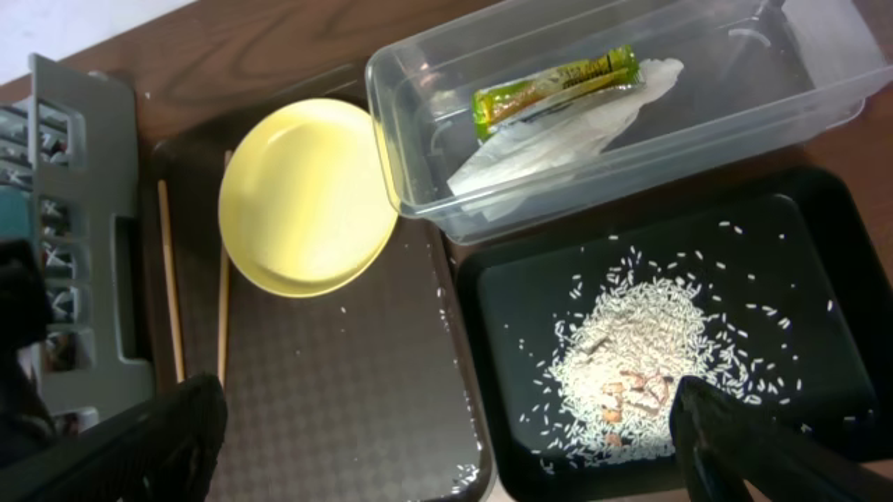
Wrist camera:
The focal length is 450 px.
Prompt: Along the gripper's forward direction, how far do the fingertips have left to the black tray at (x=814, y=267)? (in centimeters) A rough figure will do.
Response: 22

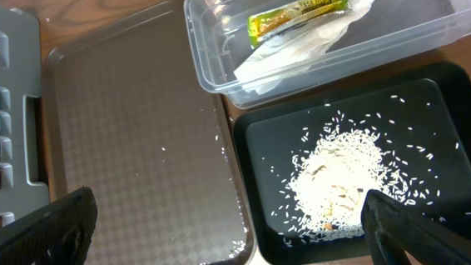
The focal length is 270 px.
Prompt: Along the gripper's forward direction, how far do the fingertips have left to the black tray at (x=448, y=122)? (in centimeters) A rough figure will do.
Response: 22

